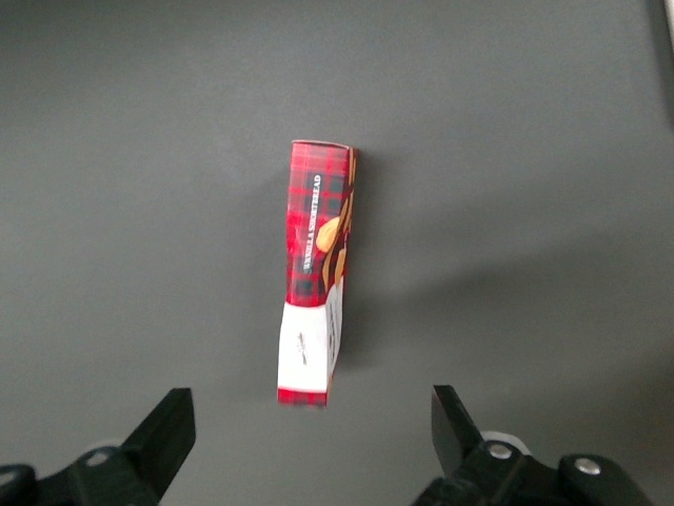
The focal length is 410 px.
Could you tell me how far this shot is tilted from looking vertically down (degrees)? 13°
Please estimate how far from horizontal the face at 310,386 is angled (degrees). 3°
